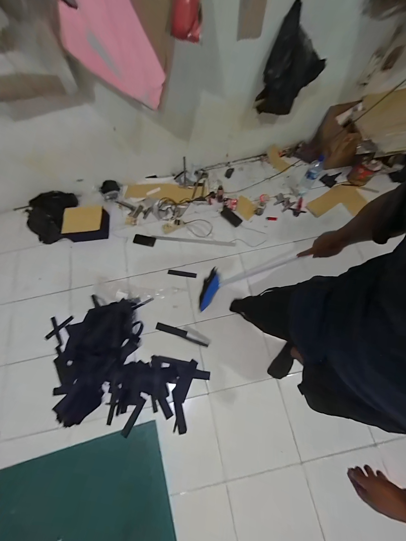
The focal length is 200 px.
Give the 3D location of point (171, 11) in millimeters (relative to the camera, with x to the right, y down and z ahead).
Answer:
(-106, -877, 672)

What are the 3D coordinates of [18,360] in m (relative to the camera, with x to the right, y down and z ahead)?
(-1.195, 0.581, 1.285)

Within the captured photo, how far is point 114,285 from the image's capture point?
1337 mm

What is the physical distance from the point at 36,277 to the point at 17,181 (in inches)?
30.12

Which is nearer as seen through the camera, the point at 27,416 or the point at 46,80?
the point at 46,80

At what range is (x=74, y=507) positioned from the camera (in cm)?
109.8

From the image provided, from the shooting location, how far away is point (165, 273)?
1.412 meters

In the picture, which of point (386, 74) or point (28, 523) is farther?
point (386, 74)

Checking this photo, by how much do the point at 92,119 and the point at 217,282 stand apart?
130.6cm

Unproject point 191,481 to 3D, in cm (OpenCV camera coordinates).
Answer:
(-5.7, 106.9, 100.8)

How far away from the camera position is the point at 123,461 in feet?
4.225

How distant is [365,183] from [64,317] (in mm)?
2348

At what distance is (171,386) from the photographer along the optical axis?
45.84 inches

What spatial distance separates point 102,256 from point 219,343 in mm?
1116

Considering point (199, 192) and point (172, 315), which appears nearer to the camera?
point (172, 315)

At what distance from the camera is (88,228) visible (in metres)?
1.469

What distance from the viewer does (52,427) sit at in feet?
3.731

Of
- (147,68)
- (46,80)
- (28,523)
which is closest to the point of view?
(147,68)

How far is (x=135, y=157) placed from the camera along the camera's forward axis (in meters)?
1.520

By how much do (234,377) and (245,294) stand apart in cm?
50.6

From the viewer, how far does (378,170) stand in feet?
4.654

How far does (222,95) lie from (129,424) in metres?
1.946

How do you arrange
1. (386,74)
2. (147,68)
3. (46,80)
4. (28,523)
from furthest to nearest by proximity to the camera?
(386,74) → (28,523) → (46,80) → (147,68)
